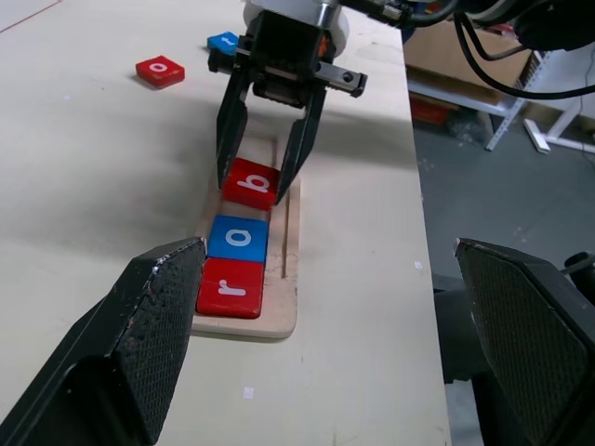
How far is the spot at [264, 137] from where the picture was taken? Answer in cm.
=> 28.5 cm
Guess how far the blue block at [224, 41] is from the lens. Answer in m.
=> 0.373 m
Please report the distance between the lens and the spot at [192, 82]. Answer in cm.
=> 32.8 cm
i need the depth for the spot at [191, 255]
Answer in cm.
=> 9.2 cm
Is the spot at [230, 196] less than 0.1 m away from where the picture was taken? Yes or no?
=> no
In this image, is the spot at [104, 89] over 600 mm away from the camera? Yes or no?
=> no
